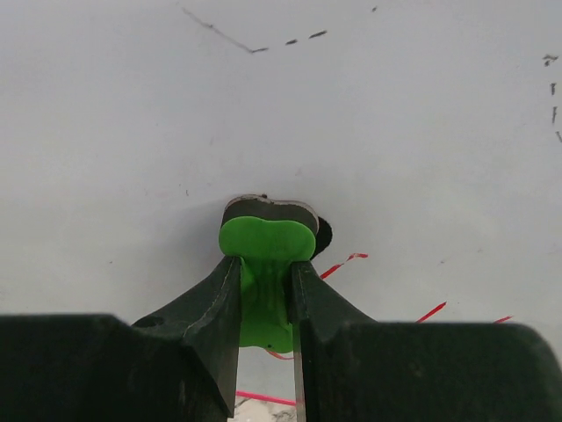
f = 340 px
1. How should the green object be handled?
Grip its sides firmly and keep its underside flat
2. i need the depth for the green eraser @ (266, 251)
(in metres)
Roughly 0.129 metres from the viewpoint.
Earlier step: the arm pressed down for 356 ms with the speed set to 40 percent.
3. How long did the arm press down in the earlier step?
356 ms
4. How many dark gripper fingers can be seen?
There are two dark gripper fingers in view.
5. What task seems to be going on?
Wiping marker lines off a white surface
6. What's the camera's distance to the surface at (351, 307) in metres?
That's 0.090 metres.
